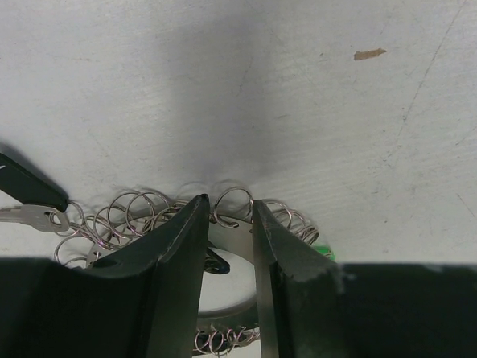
What is the Euclidean distance from the gripper fingertips to the key seen at x=34, y=216?
Options: 4.3 cm | 6.7 cm | 16.1 cm | 10.4 cm
10.4 cm

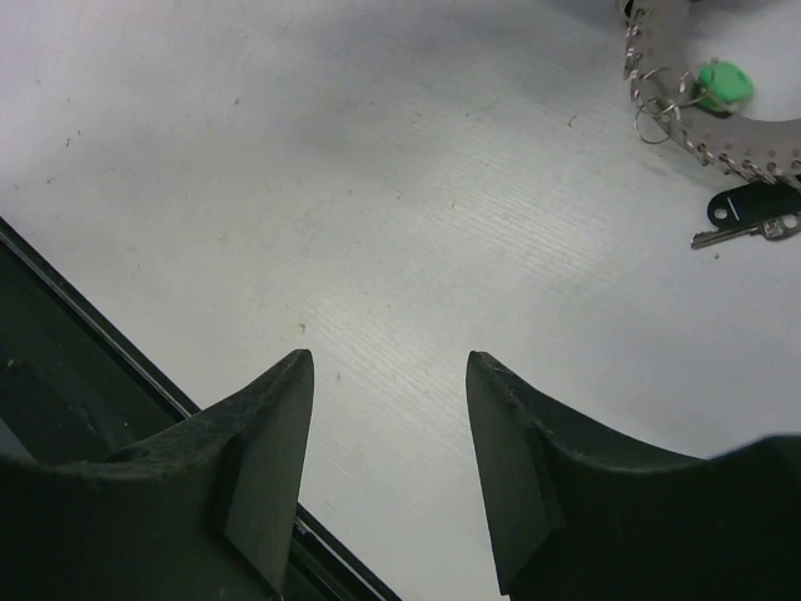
What is the Euclidean distance from the gripper fingertips to the green key?
Options: 40.1 cm | 63.0 cm | 25.5 cm
25.5 cm

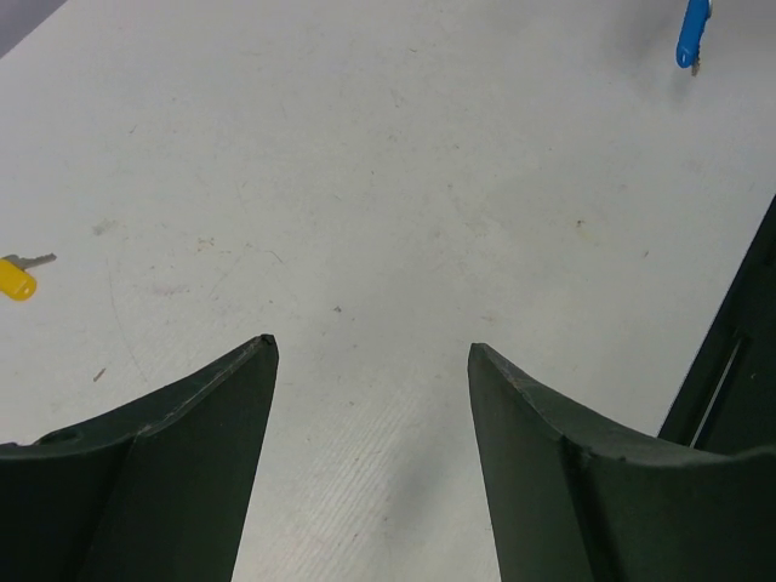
What is the Euclidean distance from the gripper fingertips to the yellow key seen at x=26, y=284?
Options: 37.7 cm | 22.9 cm
37.7 cm

